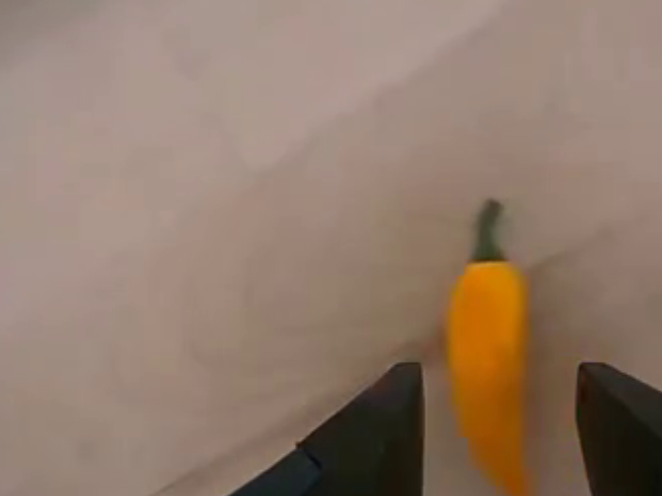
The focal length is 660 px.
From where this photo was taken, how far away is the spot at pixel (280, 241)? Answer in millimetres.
Depth: 143 mm.
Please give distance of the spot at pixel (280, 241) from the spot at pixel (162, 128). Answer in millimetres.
About 34 mm apart.
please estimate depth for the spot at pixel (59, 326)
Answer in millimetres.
The spot at pixel (59, 326) sits about 151 mm away.
